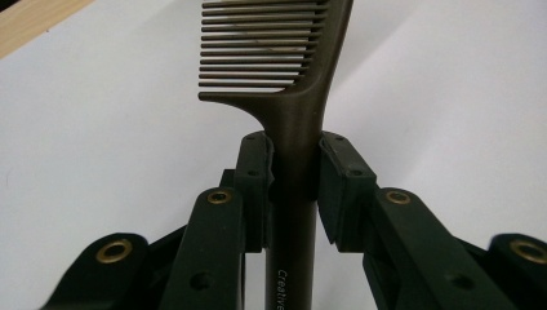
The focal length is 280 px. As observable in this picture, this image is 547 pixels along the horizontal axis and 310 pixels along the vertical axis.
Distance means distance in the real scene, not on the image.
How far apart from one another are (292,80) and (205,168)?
0.13 metres

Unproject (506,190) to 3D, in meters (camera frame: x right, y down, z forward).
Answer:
(0.151, 0.023, 0.179)

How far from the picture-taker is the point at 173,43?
0.794 feet

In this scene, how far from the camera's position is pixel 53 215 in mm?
184

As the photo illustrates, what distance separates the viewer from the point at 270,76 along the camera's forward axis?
8.1 cm

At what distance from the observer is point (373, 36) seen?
23.4 cm

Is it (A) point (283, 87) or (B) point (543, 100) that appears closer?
(A) point (283, 87)

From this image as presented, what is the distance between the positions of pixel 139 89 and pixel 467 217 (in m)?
0.25

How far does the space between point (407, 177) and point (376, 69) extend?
91mm

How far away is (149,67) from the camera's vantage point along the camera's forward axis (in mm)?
232

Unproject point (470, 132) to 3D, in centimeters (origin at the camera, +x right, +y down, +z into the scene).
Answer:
(14.0, -1.6, 19.6)

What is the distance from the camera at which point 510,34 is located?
0.752ft

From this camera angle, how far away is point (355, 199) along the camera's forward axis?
68mm

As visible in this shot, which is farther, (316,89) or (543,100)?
(543,100)

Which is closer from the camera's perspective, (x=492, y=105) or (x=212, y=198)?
(x=212, y=198)

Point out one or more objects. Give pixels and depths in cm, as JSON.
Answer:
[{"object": "dark comb", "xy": [293, 97], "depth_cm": 7.8}]

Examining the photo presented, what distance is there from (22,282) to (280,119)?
0.20 metres

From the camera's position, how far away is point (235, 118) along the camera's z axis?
0.21 metres
